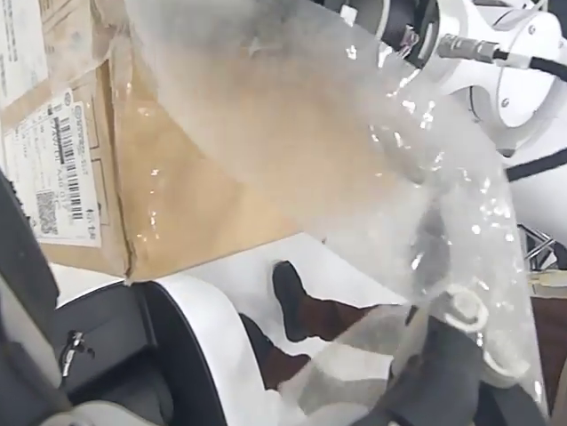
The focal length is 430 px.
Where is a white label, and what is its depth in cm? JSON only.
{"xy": [48, 148], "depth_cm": 25.0}
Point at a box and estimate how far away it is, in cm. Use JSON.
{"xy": [115, 189], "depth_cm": 20.1}
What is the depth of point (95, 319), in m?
0.755
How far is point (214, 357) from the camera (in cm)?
79.2
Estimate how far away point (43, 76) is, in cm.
24.7
